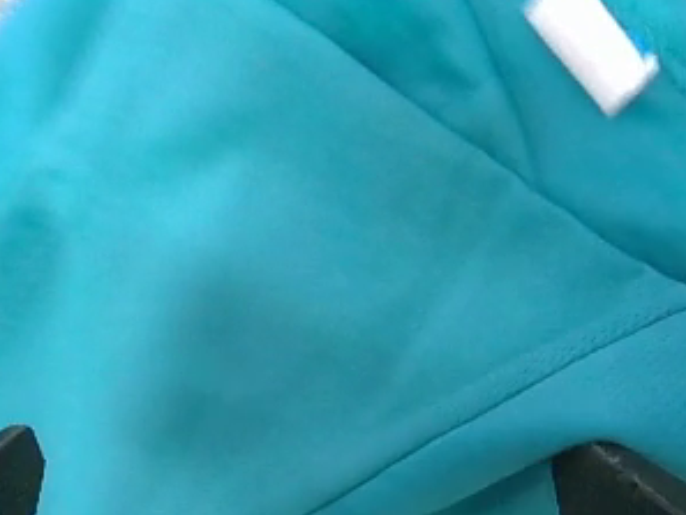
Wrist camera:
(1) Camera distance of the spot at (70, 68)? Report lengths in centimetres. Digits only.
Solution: 20.8
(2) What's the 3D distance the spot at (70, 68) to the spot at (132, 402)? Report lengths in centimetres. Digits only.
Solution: 7.8
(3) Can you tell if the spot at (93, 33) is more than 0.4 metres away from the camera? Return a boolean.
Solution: false
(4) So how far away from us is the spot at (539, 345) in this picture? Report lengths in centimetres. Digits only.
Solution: 17.2
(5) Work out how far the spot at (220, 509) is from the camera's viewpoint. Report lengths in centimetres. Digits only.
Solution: 18.7
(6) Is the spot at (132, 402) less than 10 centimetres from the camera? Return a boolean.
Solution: false
